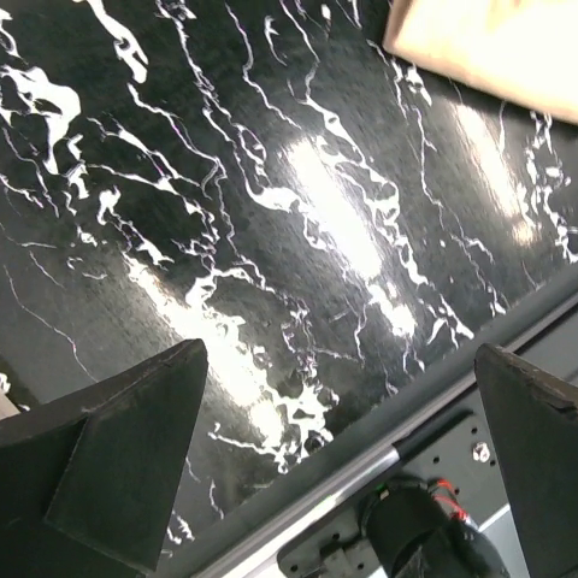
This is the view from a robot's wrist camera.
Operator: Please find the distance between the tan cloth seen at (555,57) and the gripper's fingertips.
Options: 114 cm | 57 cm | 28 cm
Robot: 28 cm
